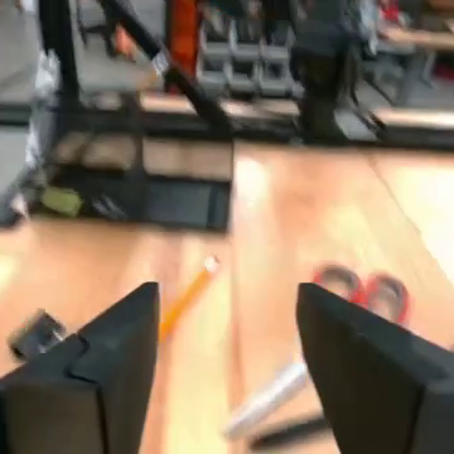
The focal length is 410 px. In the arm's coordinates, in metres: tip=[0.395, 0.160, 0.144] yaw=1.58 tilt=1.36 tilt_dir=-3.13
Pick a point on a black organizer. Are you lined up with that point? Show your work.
Black organizer: at (143, 177)
Going straight down, the gripper lands: below the image
Offset right in the image ≈ -0.063 m
Offset up in the image ≈ 0.341 m
Image right, in the arm's axes = (cos(yaw), sin(yaw)) = (cos(1.58), sin(1.58)) = (-0.009, 1.000)
Image up, in the arm's axes = (-sin(yaw), cos(yaw)) = (-1.000, -0.009)
Move = offset right * image right + offset up * image up = -0.063 * (-0.009, 1.000) + 0.341 * (-1.000, -0.009) = (-0.340, -0.066) m
Goal = tip + move = (0.395, 0.160) + (-0.340, -0.066) = (0.055, 0.094) m
Length of the move = sqrt((-0.340)^2 + (-0.066)^2) = 0.346 m
Lined up (within 0.02 m)? 0.346 >= 0.02, so no
